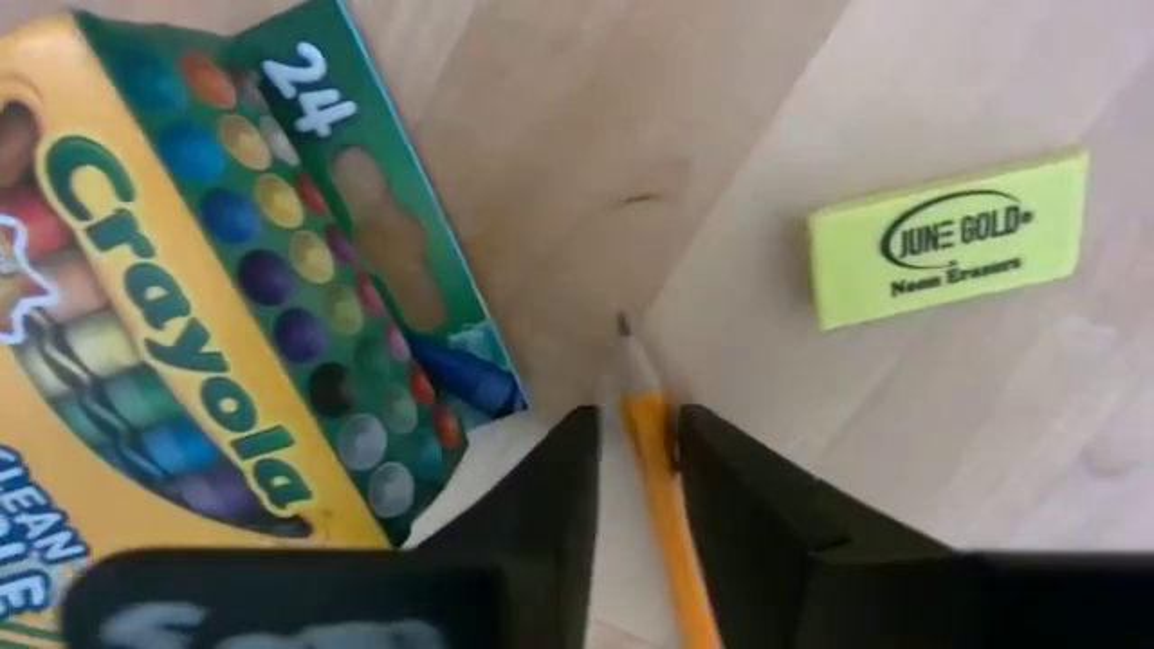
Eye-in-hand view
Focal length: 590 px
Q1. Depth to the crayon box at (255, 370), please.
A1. About 70 millimeters.

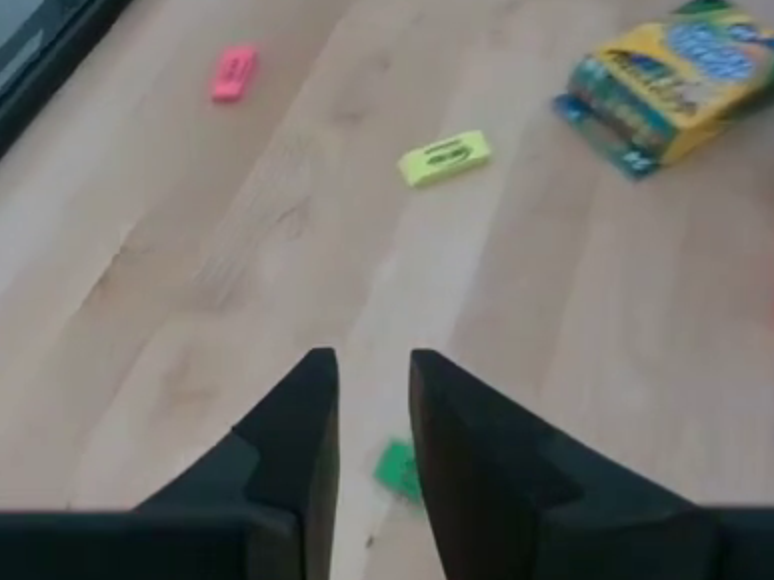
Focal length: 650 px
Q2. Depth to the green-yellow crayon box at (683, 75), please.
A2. About 351 millimeters.

